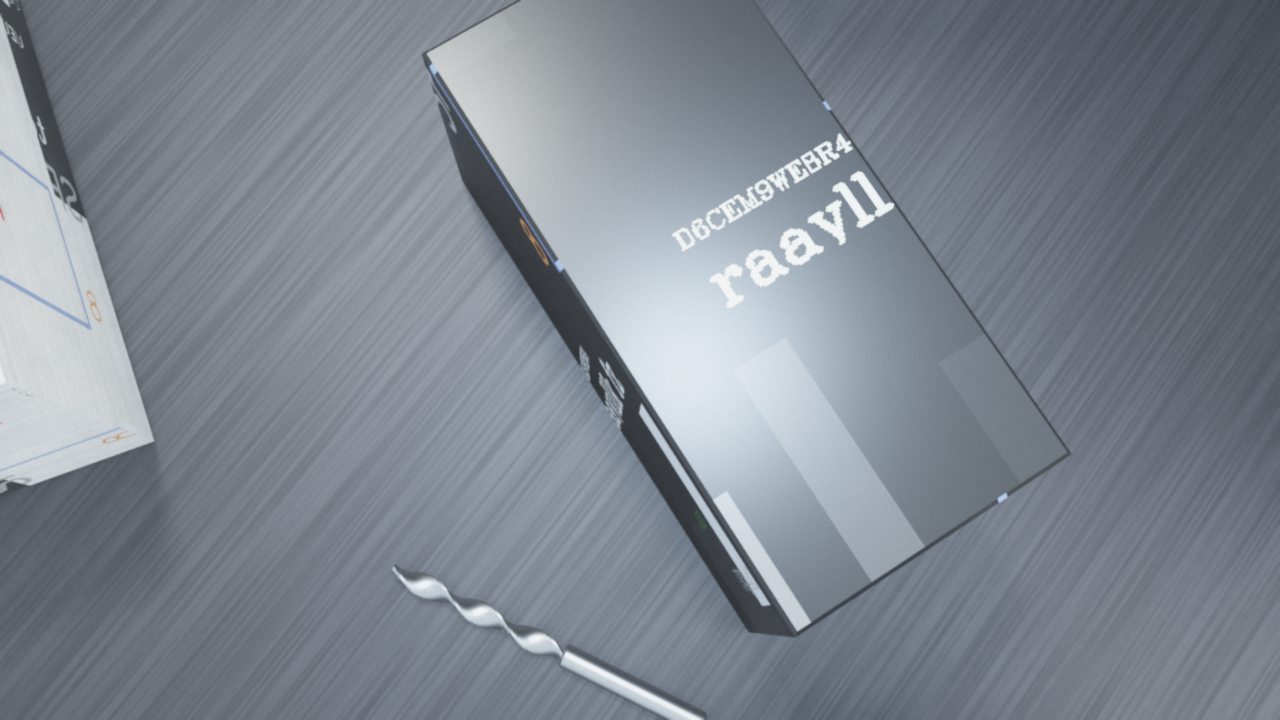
### When you look at this picture and think about how far things are from the camera, which would you say is nearer, pixel column 588, row 369 or the box seen at column 737, row 292? Reply in plain English.
Looking at pixel column 588, row 369 and the box seen at column 737, row 292, what sits nearer the lens is the box seen at column 737, row 292.

### When you look at this picture and think about how far things are from the camera, which would you say is nearer, pixel column 601, row 204 or pixel column 594, row 493? Reply in plain English.
Looking at pixel column 601, row 204 and pixel column 594, row 493, what sits nearer the lens is pixel column 601, row 204.

### When you look at this picture and think about how far things are from the camera, which would you say is nearer, pixel column 52, row 458 or pixel column 657, row 306? Reply in plain English.
Looking at pixel column 52, row 458 and pixel column 657, row 306, what sits nearer the lens is pixel column 657, row 306.

### When you look at this picture and think about how far things are from the camera, which would you say is nearer, pixel column 1110, row 184 or pixel column 45, row 332? Reply in plain English.
Looking at pixel column 1110, row 184 and pixel column 45, row 332, what sits nearer the lens is pixel column 45, row 332.

### How far is pixel column 588, row 369 located from the box seen at column 737, row 292? Reply in plain English.
Pixel column 588, row 369 and the box seen at column 737, row 292 sit about 2.5 inches from each other.

### What is the Euclidean distance between pixel column 601, row 204 and pixel column 657, row 306? Reply in plain English.
Pixel column 601, row 204 and pixel column 657, row 306 sit about 0.9 inches from each other.

